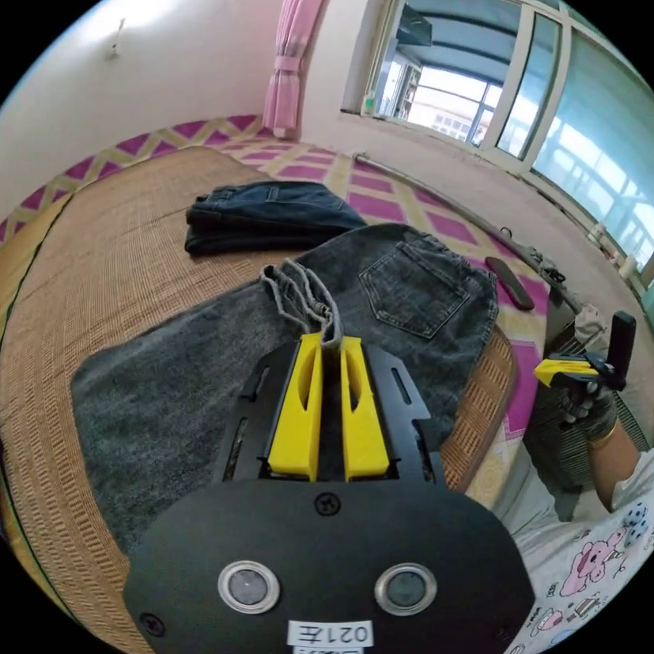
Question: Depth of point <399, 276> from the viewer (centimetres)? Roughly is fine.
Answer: 32 centimetres.

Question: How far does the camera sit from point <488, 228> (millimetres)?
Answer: 702 millimetres.

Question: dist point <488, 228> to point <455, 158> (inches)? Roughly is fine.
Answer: 14 inches.

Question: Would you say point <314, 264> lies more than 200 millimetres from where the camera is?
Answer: Yes.

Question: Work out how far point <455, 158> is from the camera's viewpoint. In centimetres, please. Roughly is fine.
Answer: 73 centimetres.

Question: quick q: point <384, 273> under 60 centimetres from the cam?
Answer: Yes.

